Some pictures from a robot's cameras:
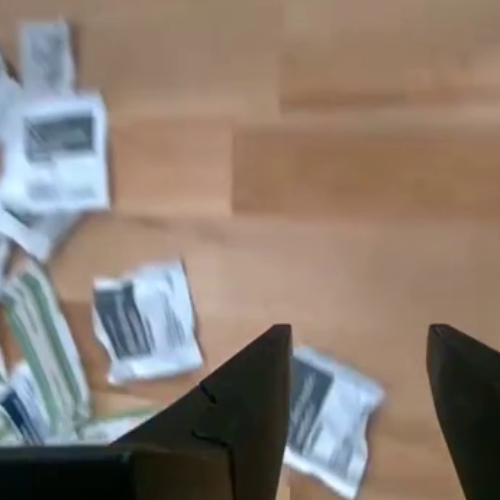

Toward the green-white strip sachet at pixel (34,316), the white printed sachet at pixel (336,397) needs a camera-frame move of 15.4 centimeters left, 2.6 centimeters up and 5.1 centimeters forward.
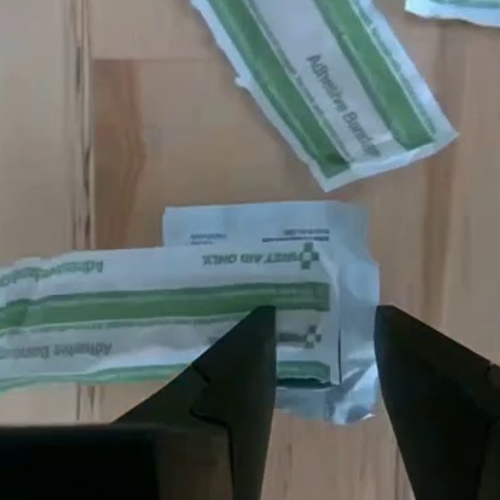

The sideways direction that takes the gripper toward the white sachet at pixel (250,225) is left.
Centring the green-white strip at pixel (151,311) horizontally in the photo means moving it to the right.
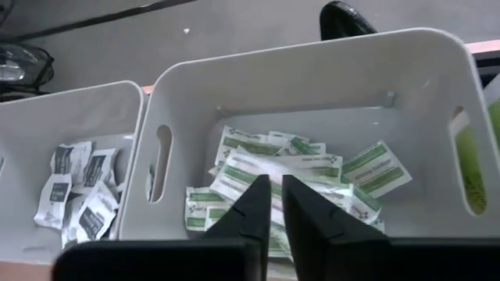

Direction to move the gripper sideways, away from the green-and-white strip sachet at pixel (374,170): left.
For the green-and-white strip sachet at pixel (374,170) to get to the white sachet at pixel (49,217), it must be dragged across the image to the left.
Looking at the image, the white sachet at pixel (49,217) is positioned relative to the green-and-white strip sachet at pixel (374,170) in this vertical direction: down.
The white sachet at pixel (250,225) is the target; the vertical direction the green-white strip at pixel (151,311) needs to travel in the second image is up.
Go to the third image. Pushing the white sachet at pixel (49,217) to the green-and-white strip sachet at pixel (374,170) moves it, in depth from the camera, closer
